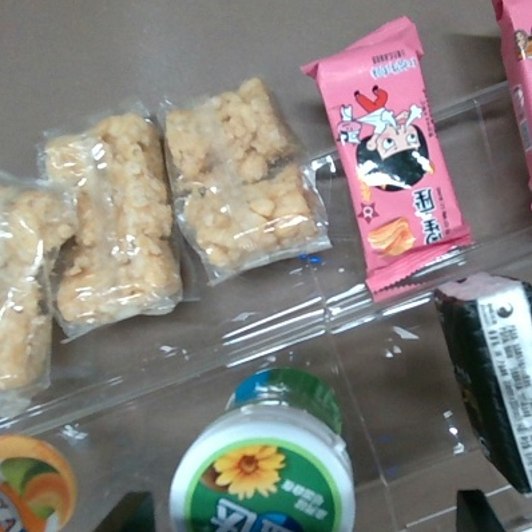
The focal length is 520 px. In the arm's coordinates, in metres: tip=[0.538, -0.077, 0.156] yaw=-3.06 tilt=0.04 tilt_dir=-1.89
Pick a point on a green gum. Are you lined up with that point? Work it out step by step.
Green gum: pixel (261, 501)
Going straight down, the gripper lands at: (310, 495)
Gap right in the image ≈ -0.014 m
Gap up in the image ≈ 0.001 m
Image right, in the arm's axes = (cos(yaw), sin(yaw)) = (cos(-3.06), sin(-3.06)) = (-0.997, -0.082)
Image up, in the arm's axes = (-sin(yaw), cos(yaw)) = (0.082, -0.997)
Move = gap right × image right + gap up × image up = -0.014 × (-0.997, -0.082) + 0.001 × (0.082, -0.997) = (0.014, 0.000) m
Goal = tip + move = (0.538, -0.077) + (0.014, 0.000) = (0.552, -0.077) m
Length of the move = √(0.014² + 0.000²) = 0.014 m
Lined up (within 0.02 m)? 0.014 < 0.02, so yes
